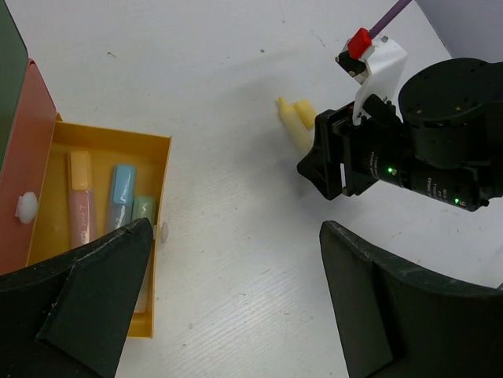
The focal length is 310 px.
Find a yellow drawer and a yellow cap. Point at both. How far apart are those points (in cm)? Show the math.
Yellow drawer: at (111, 147), depth ~ 32.3 cm
Yellow cap: at (79, 159), depth ~ 30.7 cm
Gap across the image ~ 2.8 cm
Depth gap = 32.3 - 30.7 = 1.6 cm
Total distance = sqrt(gap across the image**2 + depth gap**2) = sqrt(2.8**2 + 1.6**2) = 3.2 cm
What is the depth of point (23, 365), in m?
0.071
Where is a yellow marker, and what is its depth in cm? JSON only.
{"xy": [292, 121], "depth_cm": 41.7}
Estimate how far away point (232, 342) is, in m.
0.331
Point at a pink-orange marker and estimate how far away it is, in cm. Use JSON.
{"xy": [81, 196], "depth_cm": 30.1}
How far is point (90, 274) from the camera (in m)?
0.095
